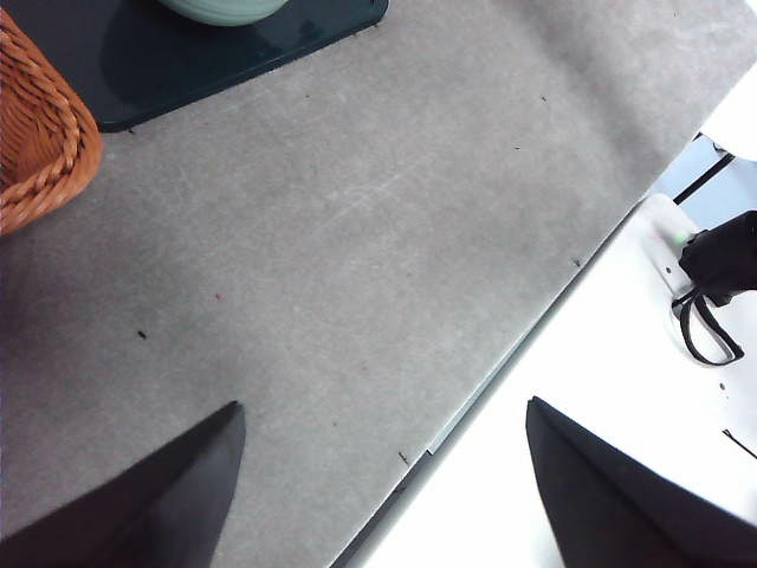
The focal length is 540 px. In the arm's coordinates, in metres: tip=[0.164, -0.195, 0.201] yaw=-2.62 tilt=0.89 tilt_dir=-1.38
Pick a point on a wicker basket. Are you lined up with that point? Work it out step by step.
Wicker basket: pixel (51, 144)
Where the gripper would land if lowered vertically: (257, 492)
Error right in the picture ≈ -0.116 m
Error up in the picture ≈ 0.135 m
Picture right, in the arm's axes = (cos(yaw), sin(yaw)) = (cos(-2.62), sin(-2.62)) = (-0.867, -0.498)
Picture up, in the arm's axes = (-sin(yaw), cos(yaw)) = (0.498, -0.867)
Move = error right * picture right + error up * picture up = -0.116 * (-0.867, -0.498) + 0.135 * (0.498, -0.867) = (0.168, -0.059) m
Goal = tip + move = (0.164, -0.195) + (0.168, -0.059) = (0.332, -0.254) m
Length of the move = sqrt(0.168^2 + (-0.059)^2) = 0.178 m
Lined up (within 0.02 m)? 0.178 >= 0.02, so no
